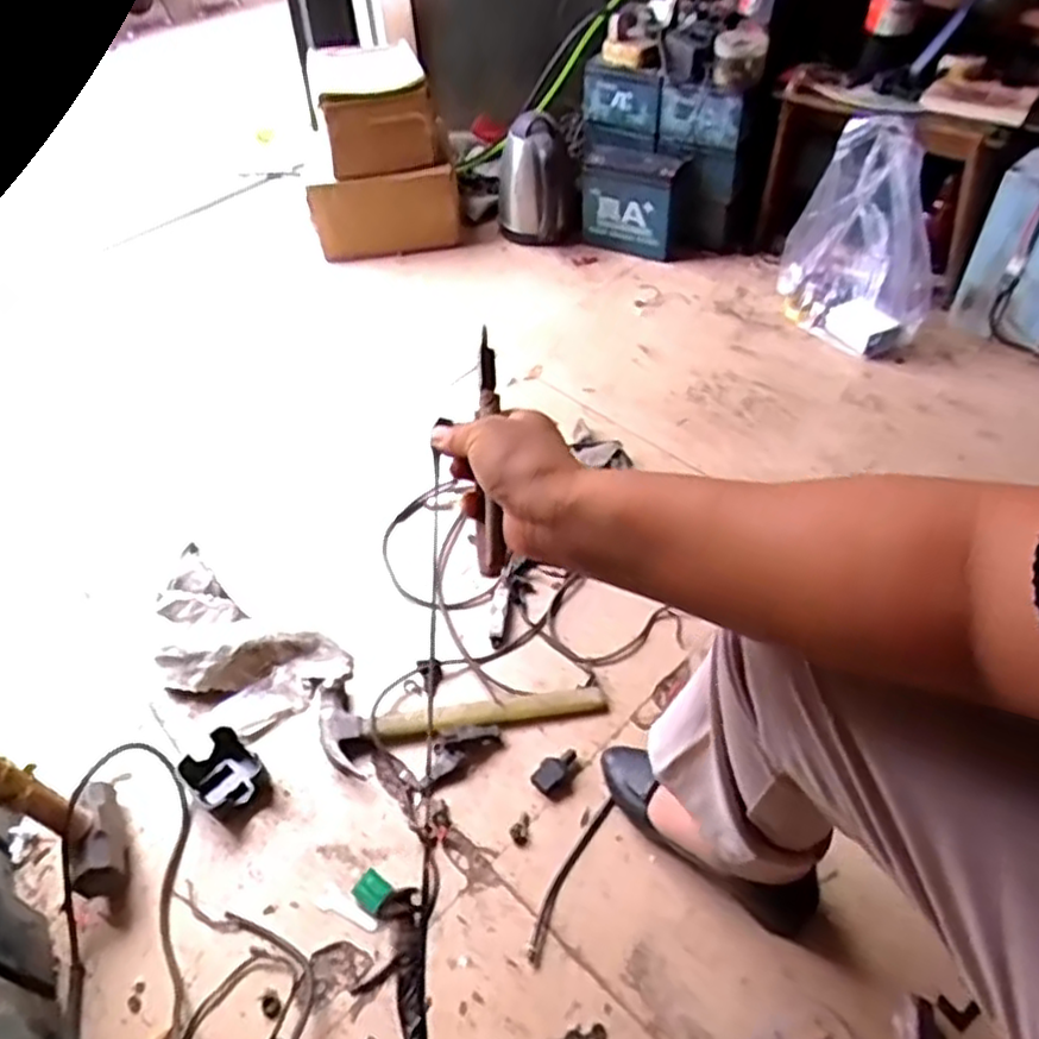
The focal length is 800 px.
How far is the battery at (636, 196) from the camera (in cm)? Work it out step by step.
Opposite edges: (636, 149), (636, 255)
True size ≈ 20.5 cm
Size in the image = 255 − 149 = 106 px
Distance = focal length × true size / size in the image = 800 × 20.5 / 106 = 154.7 cm
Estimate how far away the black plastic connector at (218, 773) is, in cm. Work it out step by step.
Opposite edges: (211, 732), (264, 791)
True size ≈ 8.6 cm
Size in the image = √((264 − 211)² + (791 − 732)²) = 79 px
Distance = focal length × true size / size in the image = 800 × 8.6 / 79 = 87.1 cm
